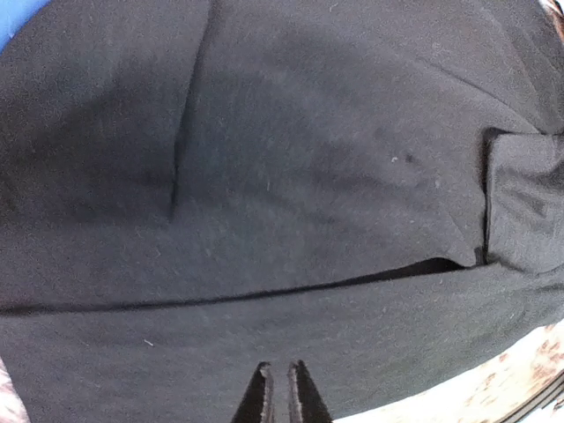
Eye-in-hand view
Question: How far is it from pixel (169, 26) over to the black cloth at pixel (308, 175)? Reply in plain English.
Answer: Close to 13.3 cm.

Question: Report the depth value at the black cloth at pixel (308, 175). Reply in plain English.
Answer: Roughly 18.6 cm.

Question: What's the straight distance from pixel (240, 62) over to pixel (413, 266)? Reply in plain English.
Answer: About 18.6 cm.

Question: How far is pixel (284, 194) from where the picture was taken? Reply in plain English.
Answer: Pixel (284, 194) sits about 18.4 cm away.

Question: Report the depth value at pixel (413, 266). Reply in plain English.
Answer: It's roughly 20.6 cm from the lens.

Question: Estimate depth: pixel (273, 196). Reply in plain English.
Answer: The depth is 18.3 cm.

Question: Give me the range from the camera to pixel (299, 266). Reply in plain English.
Answer: It's 19.1 cm away.

